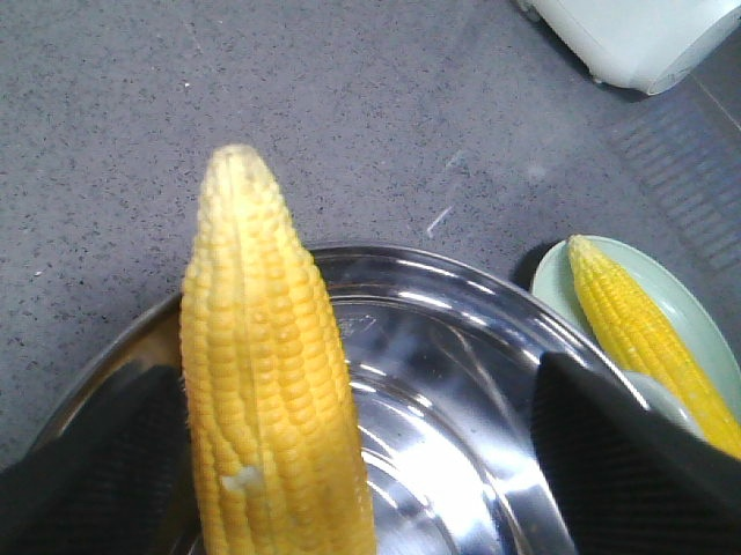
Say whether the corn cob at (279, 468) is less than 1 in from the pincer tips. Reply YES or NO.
NO
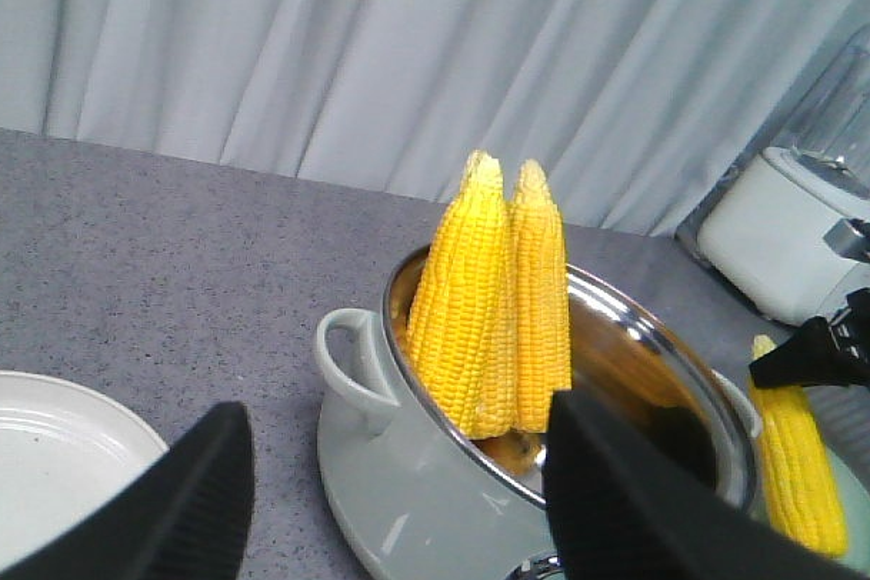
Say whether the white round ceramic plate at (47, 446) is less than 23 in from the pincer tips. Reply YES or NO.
YES
